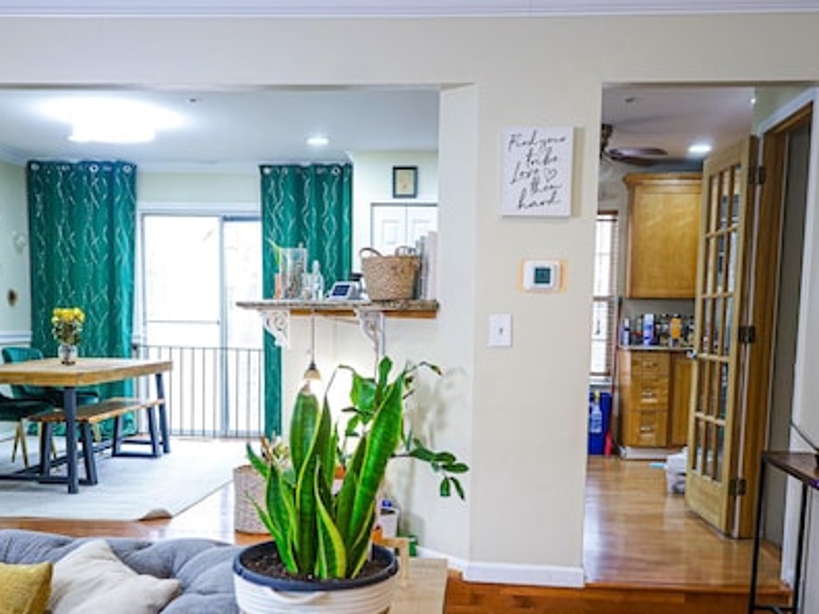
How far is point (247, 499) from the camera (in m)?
4.605
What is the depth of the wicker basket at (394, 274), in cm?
389.3
